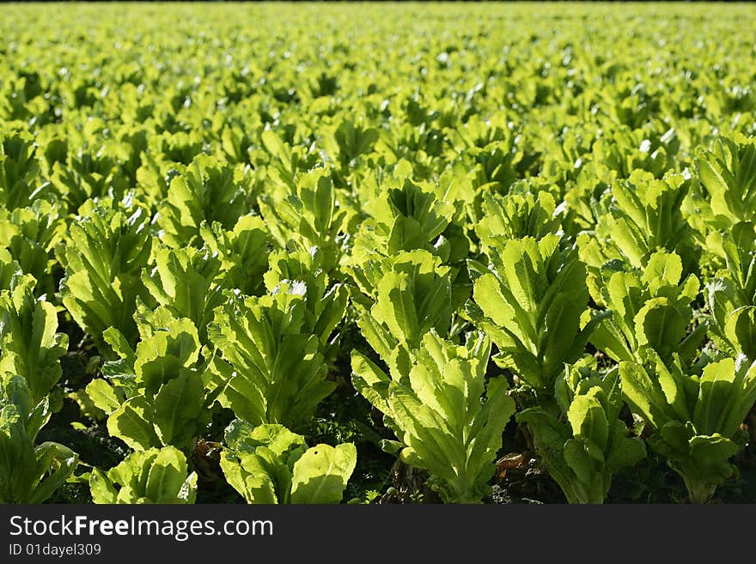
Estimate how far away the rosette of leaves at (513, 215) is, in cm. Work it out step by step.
Edges: (475, 225), (556, 209)
True span: about 30.6 cm
Apparent span = sqrt((556 - 475)^2 + (225 - 209)^2) = 83 px
Focal length: about 880 px
Depth = focal length * true span / apparent span = 880 * 30.6 / 83 = 324.4 cm
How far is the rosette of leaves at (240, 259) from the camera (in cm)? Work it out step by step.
Edges: (248, 215), (248, 294)
True span: about 30.2 cm
Apparent span = 294 - 215 = 79 px
Depth = focal length * true span / apparent span = 880 * 30.2 / 79 = 336.4 cm
